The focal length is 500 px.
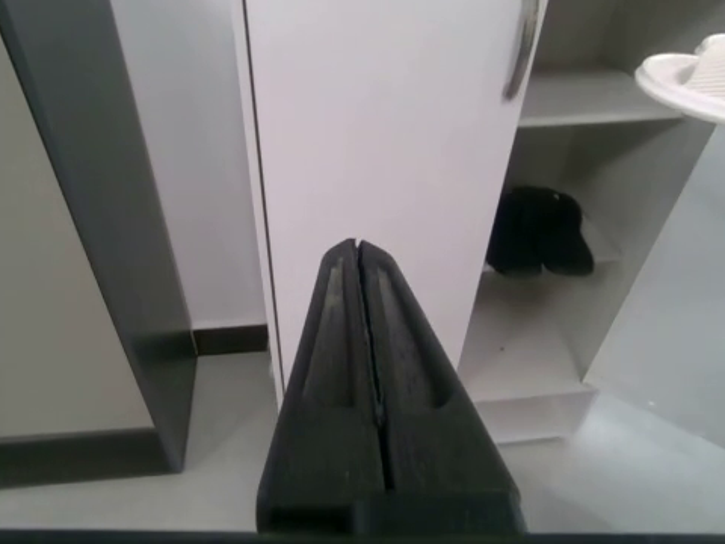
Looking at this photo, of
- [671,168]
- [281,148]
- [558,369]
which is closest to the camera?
[281,148]

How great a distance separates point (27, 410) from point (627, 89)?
79.4 cm

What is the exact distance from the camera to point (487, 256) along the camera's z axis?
0.618 m

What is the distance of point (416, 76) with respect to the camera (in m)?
0.391

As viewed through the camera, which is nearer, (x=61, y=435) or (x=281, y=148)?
(x=281, y=148)

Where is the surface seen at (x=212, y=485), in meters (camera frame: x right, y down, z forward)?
(-0.219, 0.312, 0.695)

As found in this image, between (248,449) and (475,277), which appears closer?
(475,277)

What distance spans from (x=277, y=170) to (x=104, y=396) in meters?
0.371

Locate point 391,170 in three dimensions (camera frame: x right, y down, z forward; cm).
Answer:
(2.5, -9.0, 44.1)

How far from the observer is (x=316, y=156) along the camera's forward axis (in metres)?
0.422

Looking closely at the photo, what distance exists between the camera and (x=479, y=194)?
472 millimetres

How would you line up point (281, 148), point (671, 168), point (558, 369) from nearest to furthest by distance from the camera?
1. point (281, 148)
2. point (671, 168)
3. point (558, 369)

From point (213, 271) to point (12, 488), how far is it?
43.1 centimetres

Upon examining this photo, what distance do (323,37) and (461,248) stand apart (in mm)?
246

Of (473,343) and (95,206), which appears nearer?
(95,206)

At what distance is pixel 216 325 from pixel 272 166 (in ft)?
1.650

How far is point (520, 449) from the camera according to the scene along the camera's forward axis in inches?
30.62

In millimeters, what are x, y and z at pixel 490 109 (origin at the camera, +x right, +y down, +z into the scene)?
(104, -134, 420)

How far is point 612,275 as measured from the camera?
2.126 ft

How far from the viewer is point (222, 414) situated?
0.783 m

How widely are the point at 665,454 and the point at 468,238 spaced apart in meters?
0.549

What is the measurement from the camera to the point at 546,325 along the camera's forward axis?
793 mm

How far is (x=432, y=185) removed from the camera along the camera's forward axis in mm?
458
